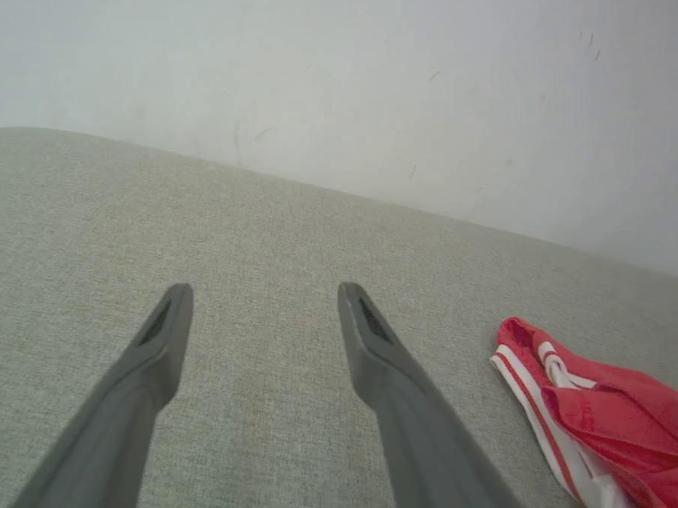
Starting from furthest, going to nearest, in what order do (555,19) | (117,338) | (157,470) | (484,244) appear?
(555,19), (484,244), (117,338), (157,470)

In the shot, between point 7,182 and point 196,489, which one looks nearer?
point 196,489

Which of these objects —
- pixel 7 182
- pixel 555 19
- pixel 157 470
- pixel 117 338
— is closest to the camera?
pixel 157 470

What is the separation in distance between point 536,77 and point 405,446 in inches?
21.73

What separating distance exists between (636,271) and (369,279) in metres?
0.318

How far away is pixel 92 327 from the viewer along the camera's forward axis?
189 millimetres

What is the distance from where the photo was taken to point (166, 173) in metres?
0.352

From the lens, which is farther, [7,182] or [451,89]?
[451,89]

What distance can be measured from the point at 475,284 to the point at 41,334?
300mm

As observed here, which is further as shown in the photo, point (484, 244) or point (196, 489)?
point (484, 244)

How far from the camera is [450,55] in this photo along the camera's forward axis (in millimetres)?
473

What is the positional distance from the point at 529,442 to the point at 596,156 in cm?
49.2

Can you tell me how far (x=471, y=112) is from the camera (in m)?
0.520

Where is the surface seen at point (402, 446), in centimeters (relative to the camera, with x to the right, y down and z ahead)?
(1.0, 3.3, 6.6)

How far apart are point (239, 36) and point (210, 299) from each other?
0.377m

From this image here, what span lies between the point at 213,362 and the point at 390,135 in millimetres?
430

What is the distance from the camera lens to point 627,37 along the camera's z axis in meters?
0.471

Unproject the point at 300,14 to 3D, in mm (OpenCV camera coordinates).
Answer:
(-46, -289, 433)

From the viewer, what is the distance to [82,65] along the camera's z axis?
453mm

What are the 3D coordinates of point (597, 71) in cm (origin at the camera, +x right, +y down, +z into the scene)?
(31.8, -22.6, 49.3)

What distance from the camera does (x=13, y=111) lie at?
1.586ft

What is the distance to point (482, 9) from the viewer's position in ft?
1.456

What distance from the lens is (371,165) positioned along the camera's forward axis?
0.562m
